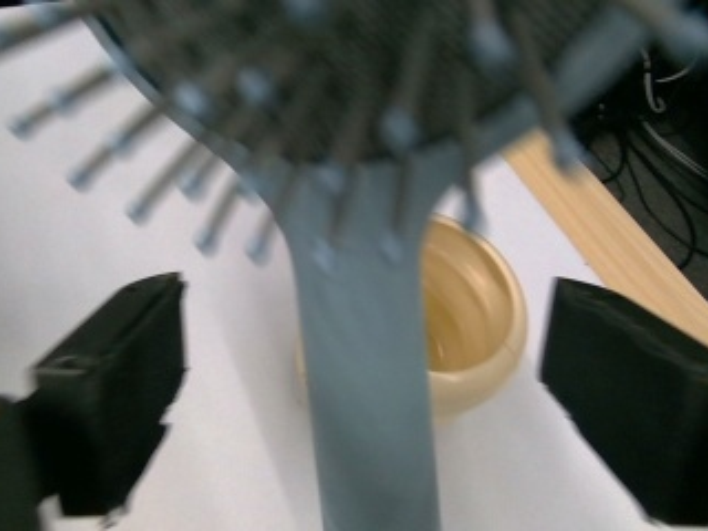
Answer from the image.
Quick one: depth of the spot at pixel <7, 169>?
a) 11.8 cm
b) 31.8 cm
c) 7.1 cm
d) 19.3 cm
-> b
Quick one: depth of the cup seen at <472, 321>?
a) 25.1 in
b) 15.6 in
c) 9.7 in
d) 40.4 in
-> c
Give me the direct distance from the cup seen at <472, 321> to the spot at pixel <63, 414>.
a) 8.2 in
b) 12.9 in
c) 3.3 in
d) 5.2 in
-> a
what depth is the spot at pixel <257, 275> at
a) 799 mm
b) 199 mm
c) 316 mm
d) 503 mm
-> c
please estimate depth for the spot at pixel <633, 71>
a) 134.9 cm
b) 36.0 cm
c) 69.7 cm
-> a
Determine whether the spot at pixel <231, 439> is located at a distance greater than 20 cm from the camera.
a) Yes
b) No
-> a
